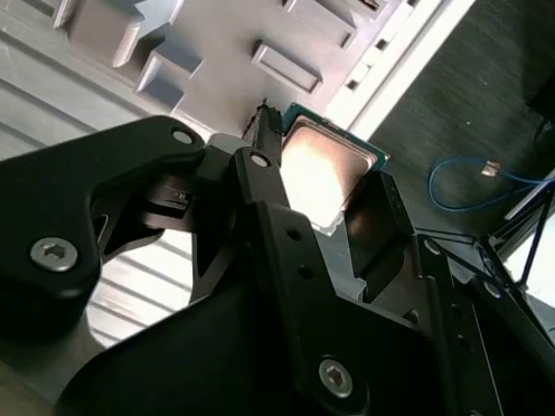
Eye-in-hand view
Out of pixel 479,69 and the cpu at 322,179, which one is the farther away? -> pixel 479,69
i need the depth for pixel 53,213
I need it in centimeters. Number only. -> 7.5
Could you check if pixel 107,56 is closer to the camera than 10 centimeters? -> nope
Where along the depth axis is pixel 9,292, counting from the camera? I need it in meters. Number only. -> 0.063
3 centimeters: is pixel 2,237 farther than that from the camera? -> yep
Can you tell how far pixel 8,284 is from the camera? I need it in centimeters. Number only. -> 6.3
